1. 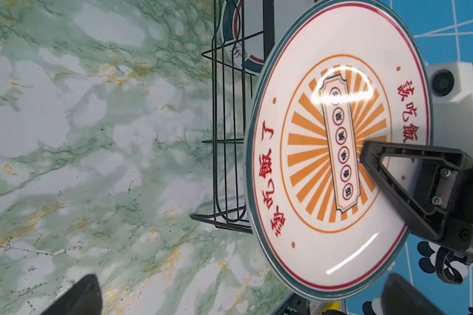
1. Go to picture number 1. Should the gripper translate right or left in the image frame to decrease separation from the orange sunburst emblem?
Right.
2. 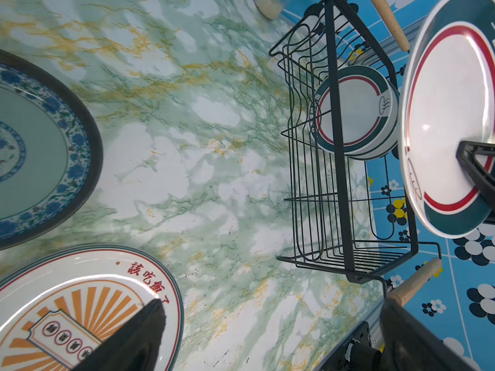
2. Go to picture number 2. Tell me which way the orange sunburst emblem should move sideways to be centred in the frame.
Right.
